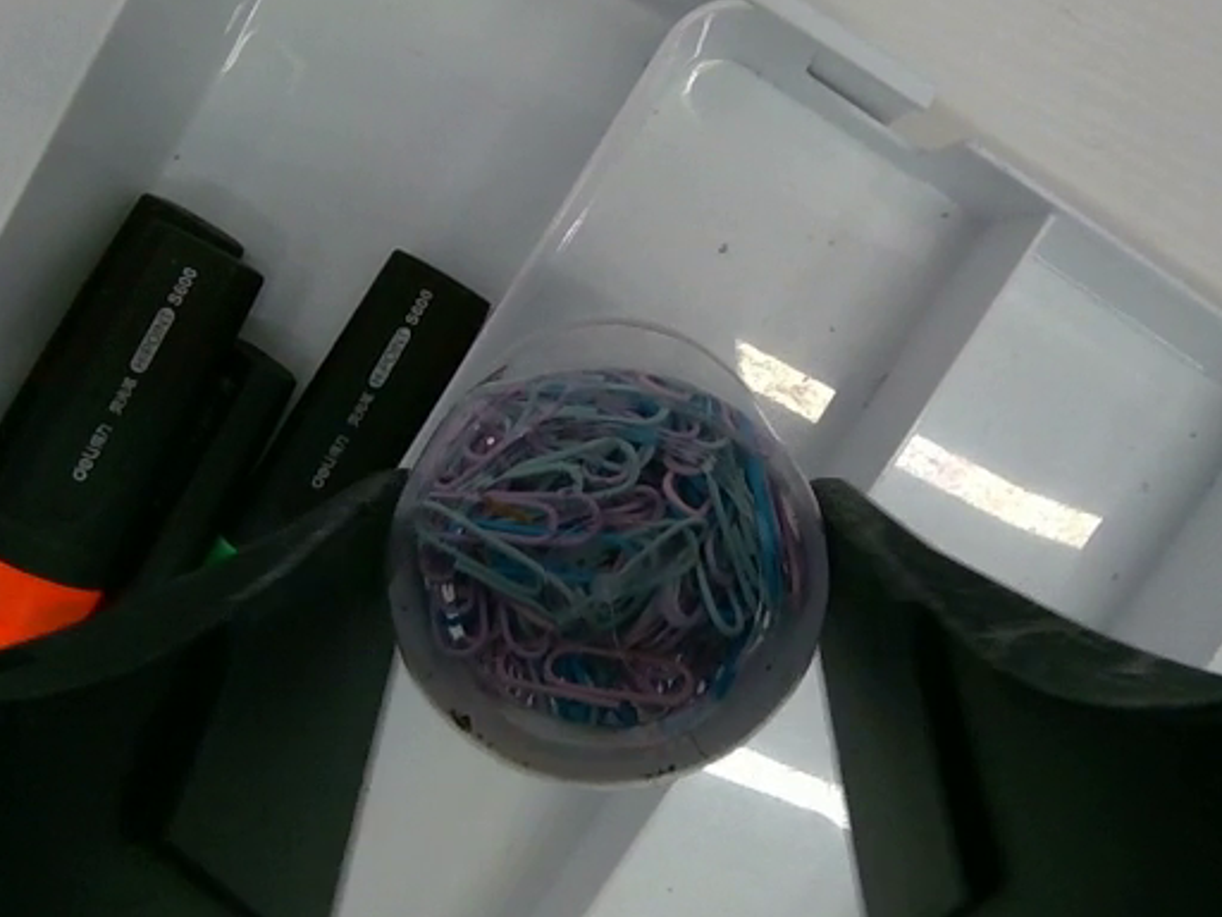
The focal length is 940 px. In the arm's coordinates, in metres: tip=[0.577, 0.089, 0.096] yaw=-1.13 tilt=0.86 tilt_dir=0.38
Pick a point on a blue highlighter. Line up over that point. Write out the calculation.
Blue highlighter: at (151, 208)
Where the gripper would land: (607, 496)
Error right in the image ≈ -0.094 m
Error up in the image ≈ 0.053 m
Image right, in the arm's axes = (cos(yaw), sin(yaw)) = (cos(-1.13), sin(-1.13)) = (0.427, -0.904)
Image up, in the arm's axes = (-sin(yaw), cos(yaw)) = (0.904, 0.427)
Move = error right × image right + error up × image up = -0.094 × (0.427, -0.904) + 0.053 × (0.904, 0.427) = (0.008, 0.108) m
Target = tip + move = (0.577, 0.089) + (0.008, 0.108) = (0.585, 0.197) m
Length of the move = √(0.008² + 0.108²) = 0.108 m
Lined up before moving (within 0.02 m)? 0.108 ≥ 0.02, so no
